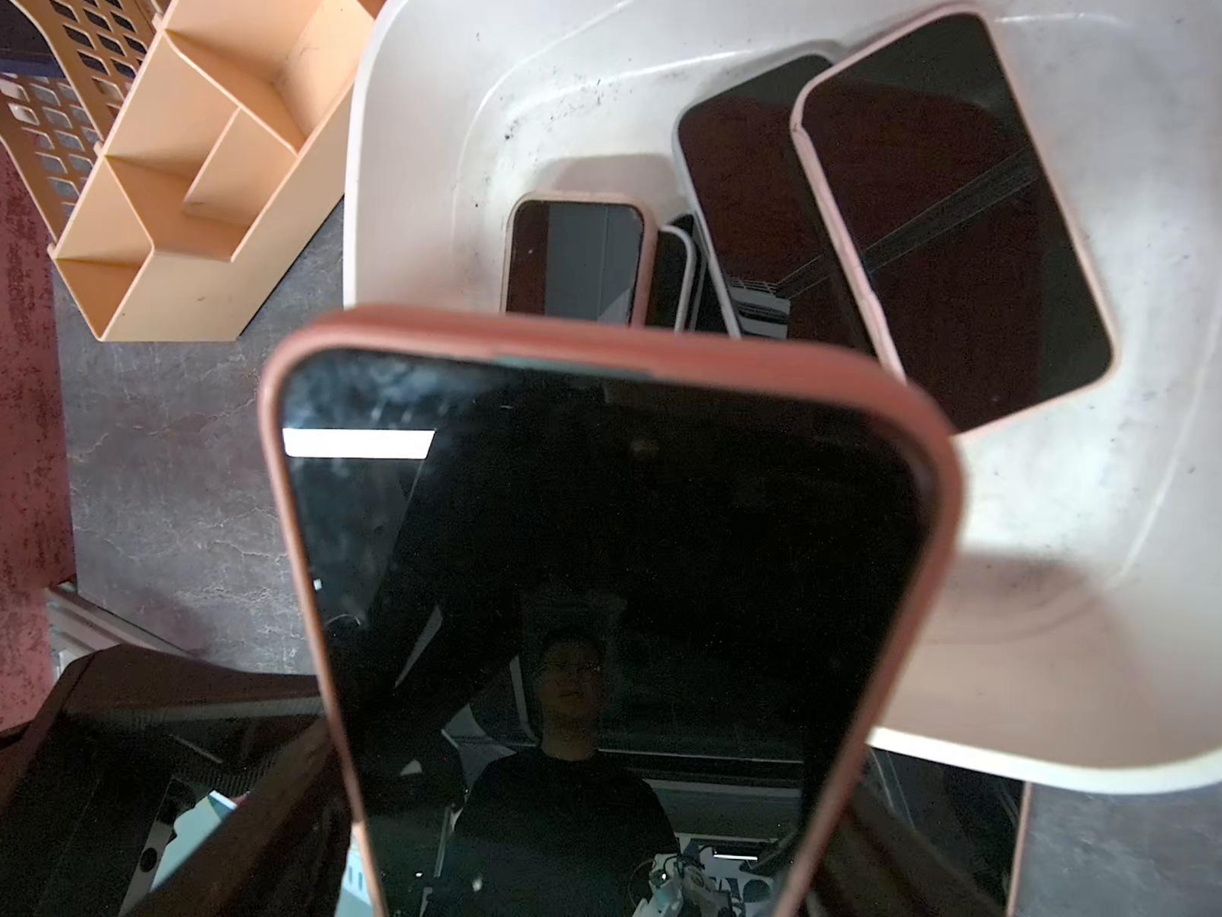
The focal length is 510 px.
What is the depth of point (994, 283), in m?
0.205
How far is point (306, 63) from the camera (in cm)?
30.8
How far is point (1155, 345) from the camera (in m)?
0.197
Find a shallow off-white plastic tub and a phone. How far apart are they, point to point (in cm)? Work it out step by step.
Shallow off-white plastic tub: pixel (1103, 670), depth ≈ 18.9 cm
Phone: pixel (960, 250), depth ≈ 20.8 cm
Difference in the image plane ≈ 15.6 cm
Depth difference = 20.8 - 18.9 = 1.9 cm
Straight-line distance = √(difference in the image plane² + depth difference²) = √(15.6² + 1.9²) = 15.7 cm
